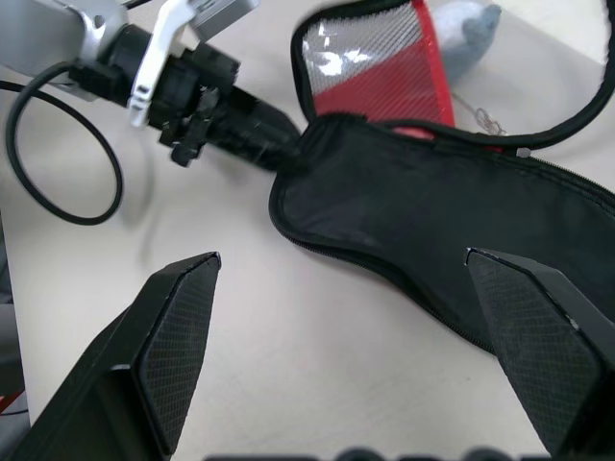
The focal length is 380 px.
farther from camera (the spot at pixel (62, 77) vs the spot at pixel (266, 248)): the spot at pixel (266, 248)
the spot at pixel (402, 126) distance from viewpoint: 29.1 centimeters
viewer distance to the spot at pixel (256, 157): 25.1 centimeters
